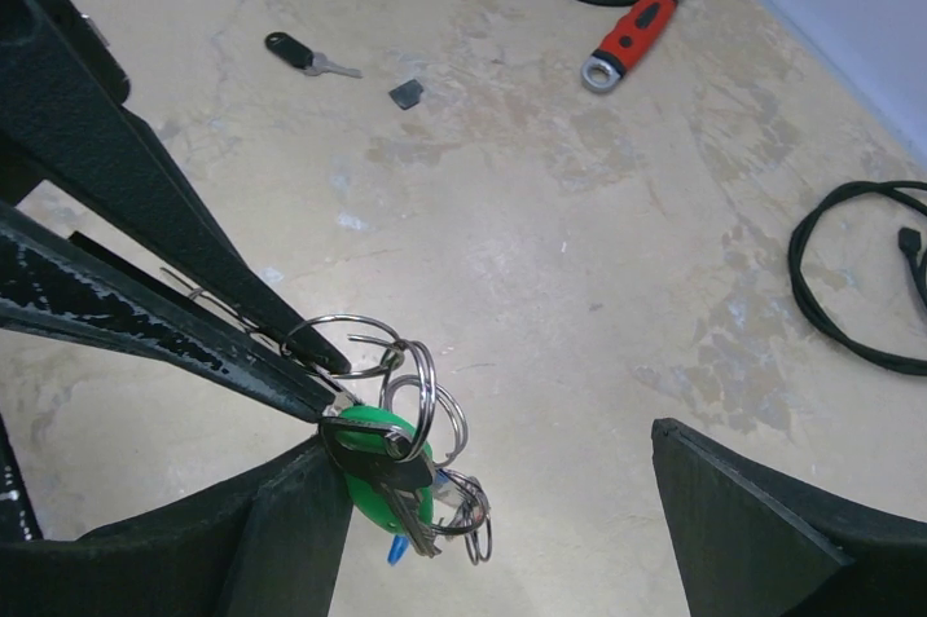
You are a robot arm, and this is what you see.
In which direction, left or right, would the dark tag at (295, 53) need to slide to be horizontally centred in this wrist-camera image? right
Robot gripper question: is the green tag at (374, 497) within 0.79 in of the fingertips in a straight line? no
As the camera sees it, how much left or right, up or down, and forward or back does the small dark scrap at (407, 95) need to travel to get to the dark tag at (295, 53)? left: 3.7 in, up: 1.4 in, back: 0.0 in
